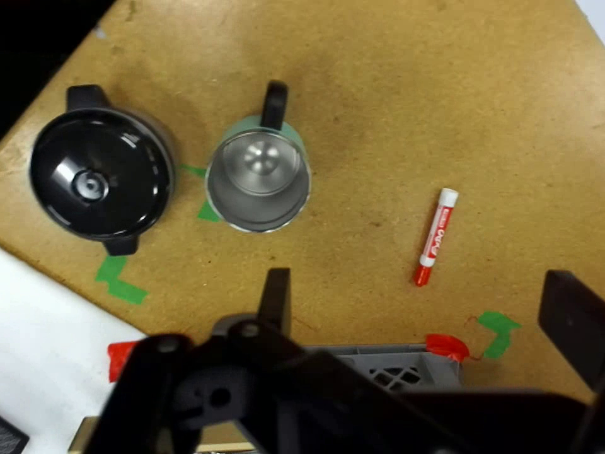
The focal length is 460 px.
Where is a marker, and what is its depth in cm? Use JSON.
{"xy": [435, 237], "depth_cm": 52.3}
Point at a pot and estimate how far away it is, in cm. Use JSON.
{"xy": [100, 174], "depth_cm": 39.9}
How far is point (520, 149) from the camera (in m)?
0.515
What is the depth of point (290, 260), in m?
0.537
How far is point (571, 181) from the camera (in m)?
0.535
